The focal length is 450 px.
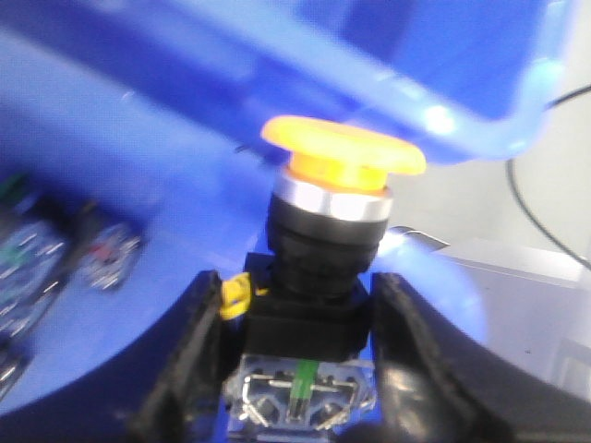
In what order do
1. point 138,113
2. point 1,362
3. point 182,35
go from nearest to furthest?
point 138,113 < point 182,35 < point 1,362

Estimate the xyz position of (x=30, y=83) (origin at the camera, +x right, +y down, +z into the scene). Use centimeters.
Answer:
(-7.0, -3.2, 12.2)

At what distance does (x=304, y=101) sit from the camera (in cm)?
17.7

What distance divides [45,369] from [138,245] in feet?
0.270

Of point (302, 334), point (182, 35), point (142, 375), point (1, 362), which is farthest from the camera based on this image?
point (1, 362)

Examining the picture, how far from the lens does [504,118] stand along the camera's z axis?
17.5 cm

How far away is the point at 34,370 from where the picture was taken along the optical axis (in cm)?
24.7

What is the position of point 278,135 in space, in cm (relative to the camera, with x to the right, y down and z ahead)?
(-0.4, -1.5, 9.8)

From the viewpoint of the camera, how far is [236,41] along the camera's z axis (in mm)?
149

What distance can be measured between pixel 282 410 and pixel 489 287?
2.434ft

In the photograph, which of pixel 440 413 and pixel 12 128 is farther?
pixel 12 128

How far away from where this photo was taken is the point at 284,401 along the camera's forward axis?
0.375ft

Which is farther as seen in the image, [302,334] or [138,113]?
[138,113]

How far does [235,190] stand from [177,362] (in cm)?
6.7

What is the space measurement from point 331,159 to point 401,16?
31.2 centimetres

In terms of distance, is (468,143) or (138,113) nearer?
(138,113)

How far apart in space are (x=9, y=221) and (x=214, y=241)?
0.356 ft

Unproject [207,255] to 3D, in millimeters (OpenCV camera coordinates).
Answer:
(-55, 32, 280)

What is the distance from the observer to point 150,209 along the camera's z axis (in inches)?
8.68

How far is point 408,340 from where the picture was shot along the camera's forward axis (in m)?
0.092

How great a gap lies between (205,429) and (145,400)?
0.134ft

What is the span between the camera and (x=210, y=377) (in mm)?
100

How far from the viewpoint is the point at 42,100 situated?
0.123m
